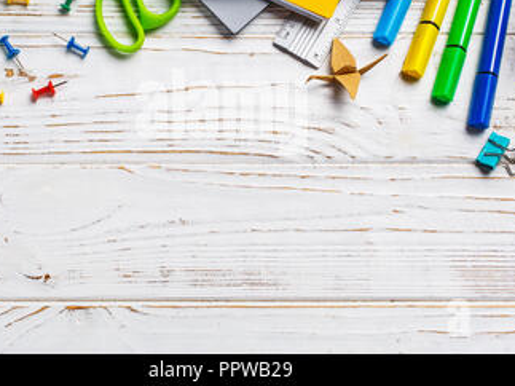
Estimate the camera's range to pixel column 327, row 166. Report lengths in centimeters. 57.7cm
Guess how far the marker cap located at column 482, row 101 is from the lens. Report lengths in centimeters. 57.6cm
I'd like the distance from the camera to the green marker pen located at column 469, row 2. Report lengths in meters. 0.588m
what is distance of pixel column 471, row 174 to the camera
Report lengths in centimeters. 57.7cm
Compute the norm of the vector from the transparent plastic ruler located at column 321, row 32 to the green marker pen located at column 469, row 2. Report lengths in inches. 3.6in
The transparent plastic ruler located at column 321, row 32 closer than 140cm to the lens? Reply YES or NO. YES
